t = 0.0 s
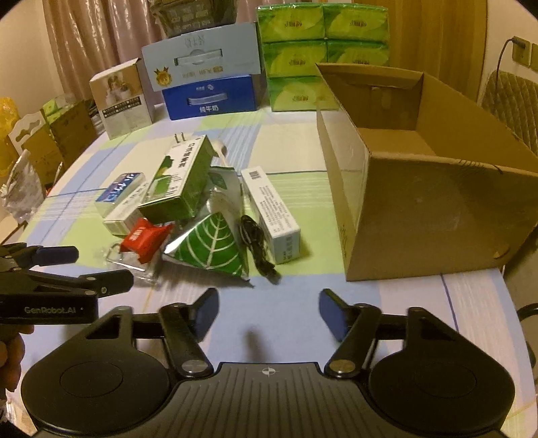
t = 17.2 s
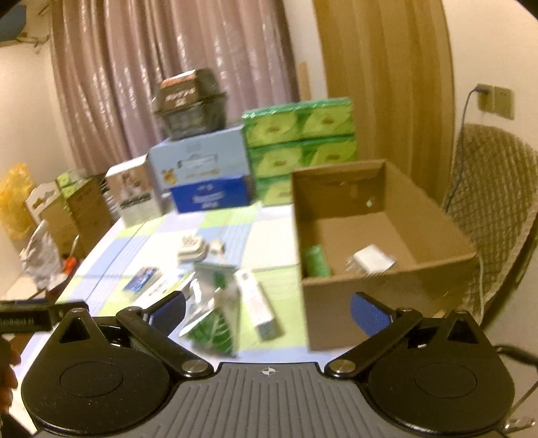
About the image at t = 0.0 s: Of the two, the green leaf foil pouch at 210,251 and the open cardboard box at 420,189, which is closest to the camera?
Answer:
the open cardboard box
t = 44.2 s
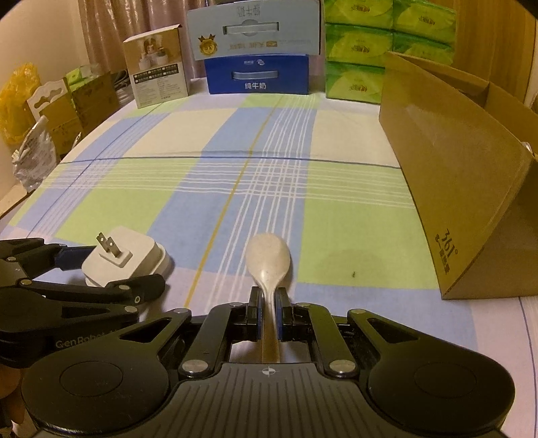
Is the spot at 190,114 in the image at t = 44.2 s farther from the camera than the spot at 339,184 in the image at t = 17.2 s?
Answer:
nope
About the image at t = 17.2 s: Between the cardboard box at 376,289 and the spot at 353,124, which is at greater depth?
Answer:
the spot at 353,124
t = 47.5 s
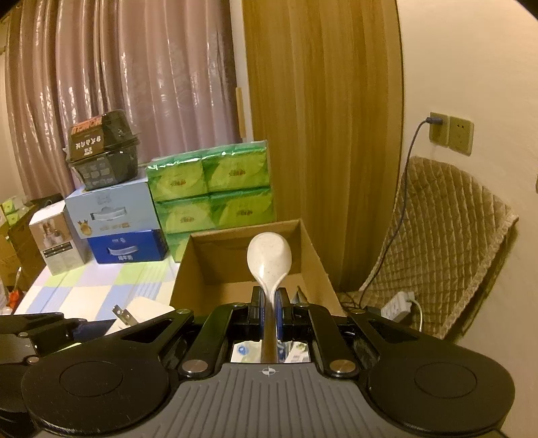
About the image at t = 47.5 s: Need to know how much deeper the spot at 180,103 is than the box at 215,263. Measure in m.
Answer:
0.787 metres
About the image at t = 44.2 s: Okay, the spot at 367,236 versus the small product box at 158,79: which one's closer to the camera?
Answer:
the spot at 367,236
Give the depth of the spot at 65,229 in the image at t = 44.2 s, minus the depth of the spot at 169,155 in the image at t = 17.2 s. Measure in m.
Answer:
-0.382 metres
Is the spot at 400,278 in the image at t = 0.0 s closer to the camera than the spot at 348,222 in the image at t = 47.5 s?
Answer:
yep
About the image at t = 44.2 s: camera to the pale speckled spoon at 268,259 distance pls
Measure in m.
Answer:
0.170 metres
